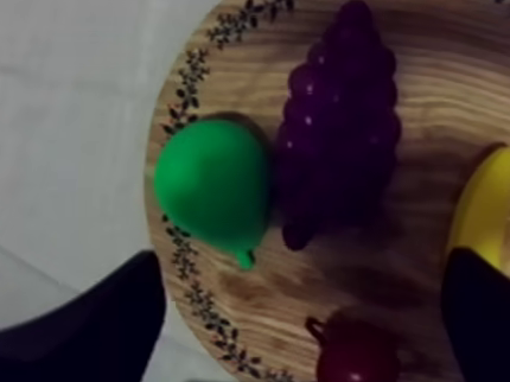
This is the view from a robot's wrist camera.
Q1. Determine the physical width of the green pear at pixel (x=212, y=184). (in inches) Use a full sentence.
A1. Measured across, the green pear at pixel (x=212, y=184) comes to 2.8 in.

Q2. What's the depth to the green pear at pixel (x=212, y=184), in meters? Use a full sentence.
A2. Looking through the camera, the green pear at pixel (x=212, y=184) is about 0.230 m away.

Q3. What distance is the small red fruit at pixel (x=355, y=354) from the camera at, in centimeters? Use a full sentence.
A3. The small red fruit at pixel (x=355, y=354) has a depth from the camera of 23.0 cm.

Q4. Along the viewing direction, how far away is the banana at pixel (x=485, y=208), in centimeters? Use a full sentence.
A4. The camera sees the banana at pixel (x=485, y=208) at a depth of 21.9 cm.

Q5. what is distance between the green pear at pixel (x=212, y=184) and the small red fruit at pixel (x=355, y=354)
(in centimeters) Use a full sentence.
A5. The real-world distance between the green pear at pixel (x=212, y=184) and the small red fruit at pixel (x=355, y=354) is approximately 11.6 cm.

